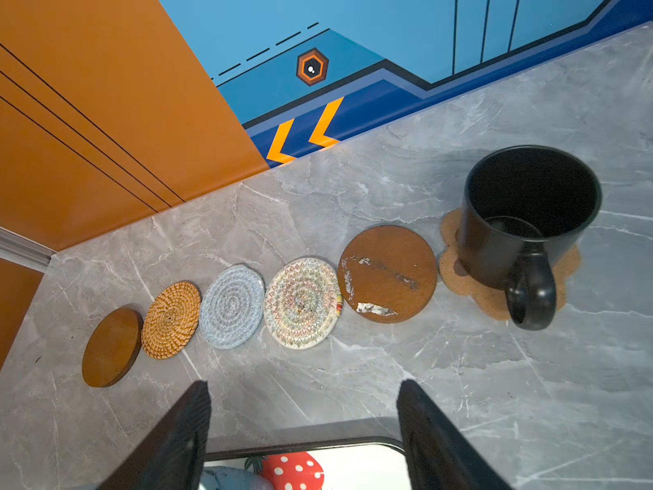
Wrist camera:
* **farther target (the point at 126,378, the point at 503,373):** The point at 126,378.
* **camera-nearest of the black cup seen at 519,225 and the point at 313,92:** The black cup seen at 519,225.
* **distance from camera to the paw-print seen at 459,272:** 11.6 inches.
* **estimated 3D distance, the point at 503,373 to the black cup seen at 519,225:** 5.3 inches.
* **the point at 328,182 depth value:** 16.5 inches.
* **the point at 201,270 camera range:** 16.7 inches.
* **depth of the point at 225,255:** 16.6 inches.
